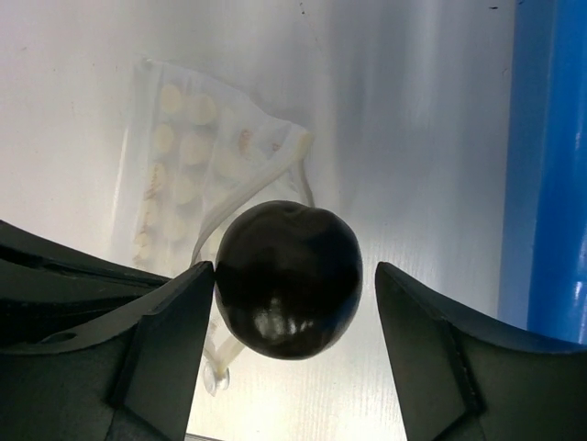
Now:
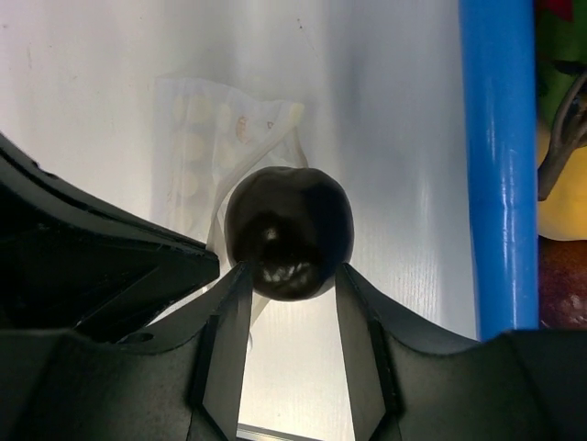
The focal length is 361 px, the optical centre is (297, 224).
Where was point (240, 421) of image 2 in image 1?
[215, 437]
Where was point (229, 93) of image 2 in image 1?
[215, 84]
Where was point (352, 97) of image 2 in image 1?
[359, 101]
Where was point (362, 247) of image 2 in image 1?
hidden
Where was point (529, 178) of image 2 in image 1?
out of view
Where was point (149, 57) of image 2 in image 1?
[119, 33]
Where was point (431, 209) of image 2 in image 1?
[437, 231]
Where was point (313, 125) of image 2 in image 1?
[311, 129]
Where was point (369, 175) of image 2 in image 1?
[371, 189]
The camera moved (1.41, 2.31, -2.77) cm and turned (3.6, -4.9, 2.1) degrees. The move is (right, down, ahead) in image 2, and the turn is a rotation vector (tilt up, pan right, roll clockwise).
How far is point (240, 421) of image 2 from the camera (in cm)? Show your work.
Match in image 1: (215, 437)
Lens distortion: small
Without the rotation = (215, 437) rotated by (-3.6, 4.9, -2.1) degrees = (253, 468)
Shift in y = 468 - 421 = 47 px
Pixels from centre = 468 - 224 = 244 px
Depth = (focal length × move down - pixels from centre × move ahead) / shift = (361 × 2.31 - 244 × (-2.77)) / 47 = (833.91 - (-675.88)) / 47 = 1509.79 / 47 = 32.1 cm
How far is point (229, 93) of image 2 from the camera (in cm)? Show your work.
Match in image 1: (215, 84)
Lens distortion: small
Without the rotation = (215, 84) rotated by (-3.6, 4.9, -2.1) degrees = (244, 114)
Shift in y = 114 - 93 = 21 px
Pixels from centre = 114 - 224 = -110 px
Depth = (focal length × move down - pixels from centre × move ahead) / shift = (361 × 2.31 - (-110) × (-2.77)) / 21 = (833.91 - 304.7) / 21 = 529.21 / 21 = 25.2 cm
